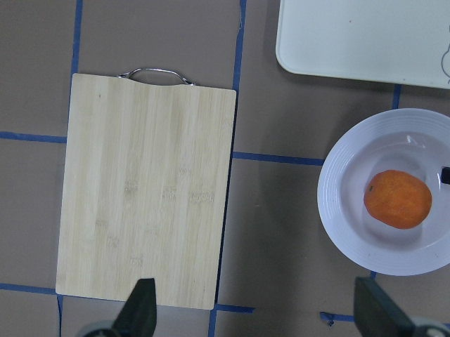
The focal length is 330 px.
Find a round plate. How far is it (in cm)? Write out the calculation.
Position in the image: (403, 140)
Edges: (383, 112), (383, 273)
Apparent size = 273 − 112 = 161 px
Real size ≈ 23.9 cm
Depth = focal length × real size / apparent size = 330 × 23.9 / 161 = 49.0 cm
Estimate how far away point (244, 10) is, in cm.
48.2
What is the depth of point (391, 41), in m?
0.482
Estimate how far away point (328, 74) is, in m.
0.479
